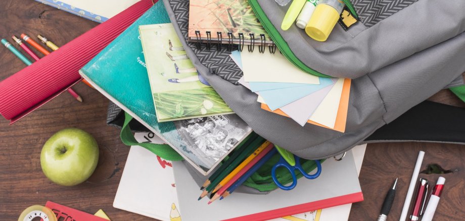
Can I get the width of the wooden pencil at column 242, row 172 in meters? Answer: 0.007 m.
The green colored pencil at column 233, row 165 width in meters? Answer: 0.008 m.
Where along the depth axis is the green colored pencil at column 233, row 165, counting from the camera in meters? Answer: 0.707 m.
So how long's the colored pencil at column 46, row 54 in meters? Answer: 0.128 m.
